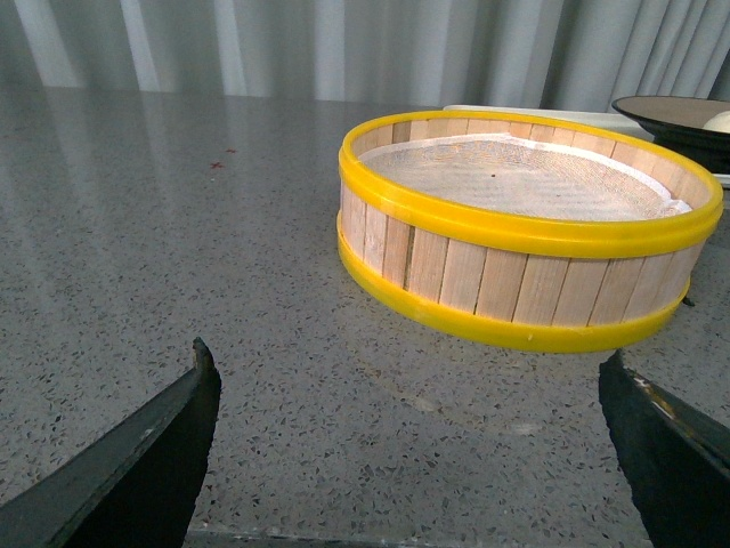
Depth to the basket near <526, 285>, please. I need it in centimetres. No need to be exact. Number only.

20

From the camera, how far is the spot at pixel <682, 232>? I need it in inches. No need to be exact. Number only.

8

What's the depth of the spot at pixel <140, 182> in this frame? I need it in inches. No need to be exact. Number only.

15

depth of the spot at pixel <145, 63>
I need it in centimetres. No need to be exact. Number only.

70

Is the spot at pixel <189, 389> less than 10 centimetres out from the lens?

Yep

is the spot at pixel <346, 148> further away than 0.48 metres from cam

Nope

